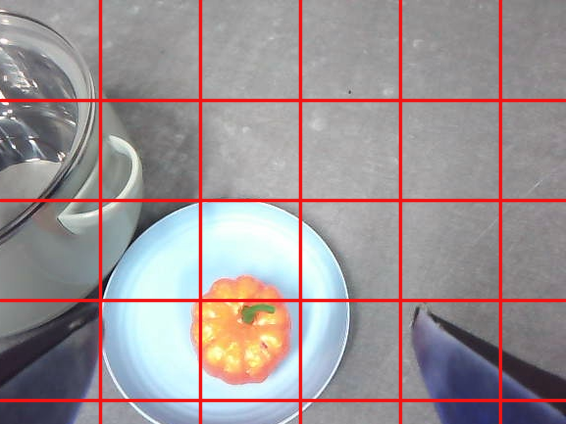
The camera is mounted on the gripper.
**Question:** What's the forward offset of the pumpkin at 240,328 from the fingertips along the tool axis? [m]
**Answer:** approx. 0.154 m

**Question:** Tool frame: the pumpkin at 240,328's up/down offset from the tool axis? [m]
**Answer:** down 0.105 m

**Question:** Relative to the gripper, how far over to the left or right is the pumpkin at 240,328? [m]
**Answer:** left 0.013 m

